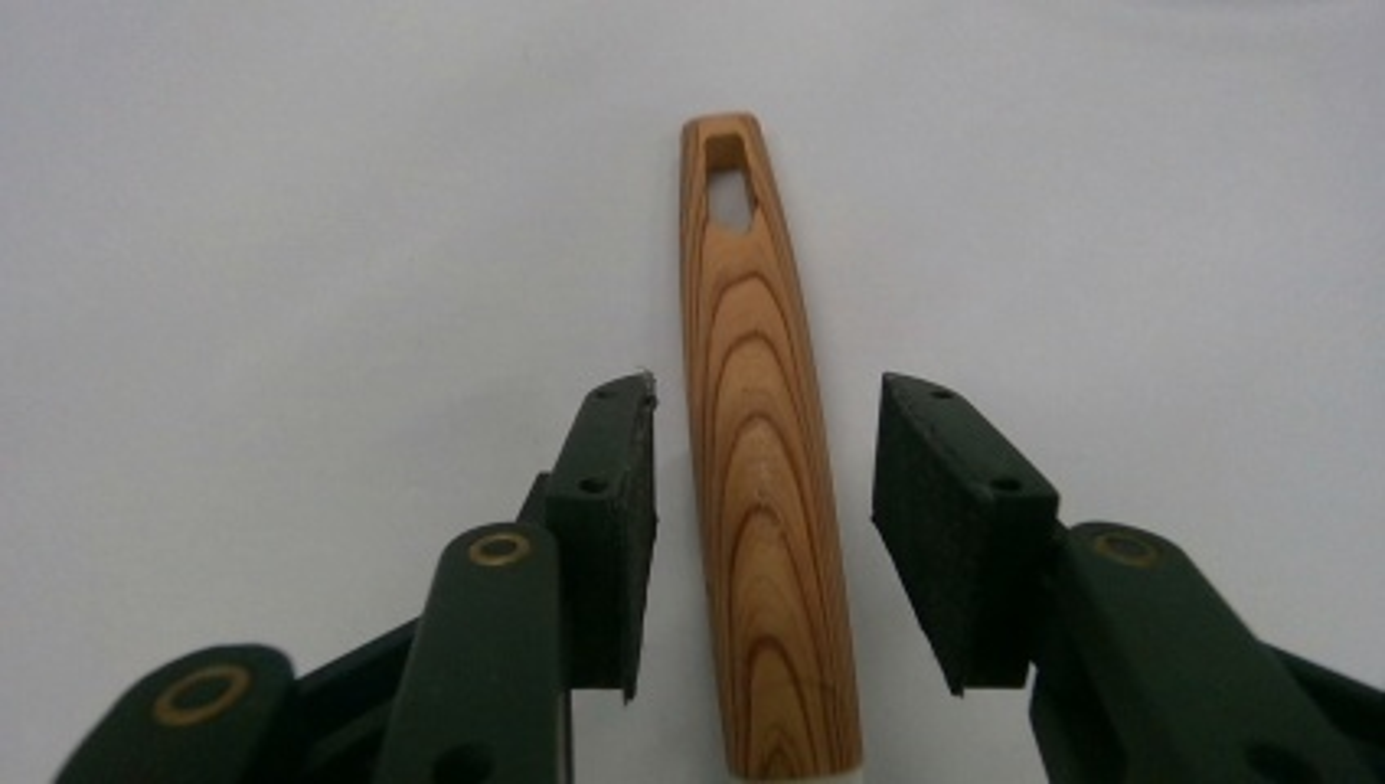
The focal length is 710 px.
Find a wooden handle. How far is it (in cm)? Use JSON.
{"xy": [762, 540], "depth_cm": 11.3}
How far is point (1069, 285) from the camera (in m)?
0.139
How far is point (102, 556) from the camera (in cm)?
13.7
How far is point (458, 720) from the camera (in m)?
0.049
